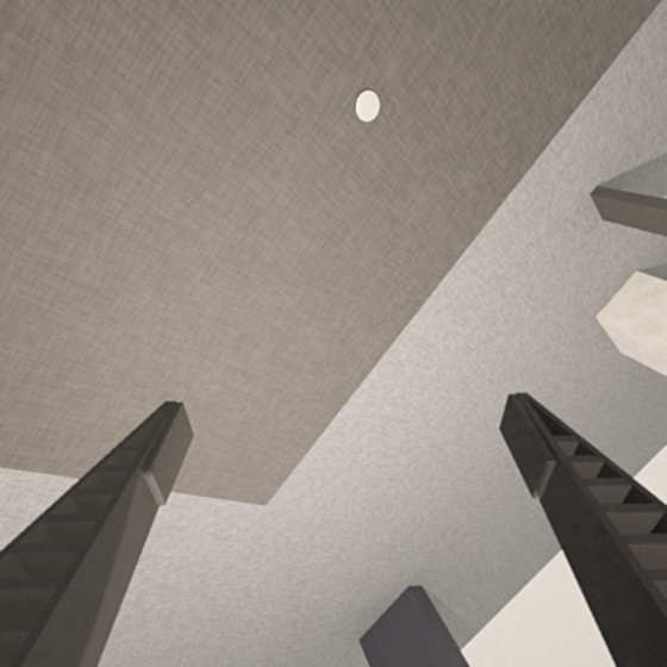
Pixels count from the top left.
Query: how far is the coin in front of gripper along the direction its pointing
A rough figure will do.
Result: 0.25 metres
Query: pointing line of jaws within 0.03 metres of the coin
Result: No
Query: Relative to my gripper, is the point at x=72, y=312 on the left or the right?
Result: Left
